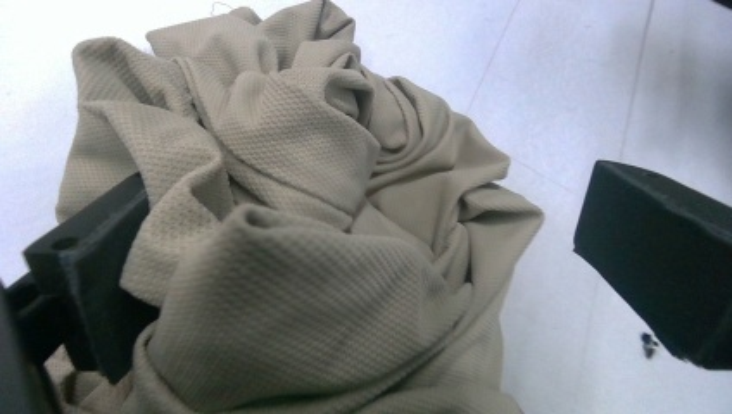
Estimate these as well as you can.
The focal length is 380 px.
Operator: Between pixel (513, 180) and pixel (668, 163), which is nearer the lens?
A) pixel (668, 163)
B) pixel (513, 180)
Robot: B) pixel (513, 180)
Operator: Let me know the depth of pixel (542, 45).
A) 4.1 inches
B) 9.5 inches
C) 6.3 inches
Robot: B) 9.5 inches
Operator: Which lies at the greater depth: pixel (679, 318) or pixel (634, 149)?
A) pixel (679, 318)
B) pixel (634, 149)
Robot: B) pixel (634, 149)
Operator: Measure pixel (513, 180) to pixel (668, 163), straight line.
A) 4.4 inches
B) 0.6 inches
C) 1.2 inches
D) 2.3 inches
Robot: A) 4.4 inches
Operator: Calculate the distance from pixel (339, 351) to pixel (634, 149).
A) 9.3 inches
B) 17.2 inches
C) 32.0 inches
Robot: A) 9.3 inches
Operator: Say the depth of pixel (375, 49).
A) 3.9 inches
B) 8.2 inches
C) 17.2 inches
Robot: B) 8.2 inches
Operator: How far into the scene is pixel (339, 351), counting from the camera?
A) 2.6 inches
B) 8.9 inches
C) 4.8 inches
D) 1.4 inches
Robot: A) 2.6 inches
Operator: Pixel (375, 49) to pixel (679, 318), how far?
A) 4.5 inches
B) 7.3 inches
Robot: B) 7.3 inches
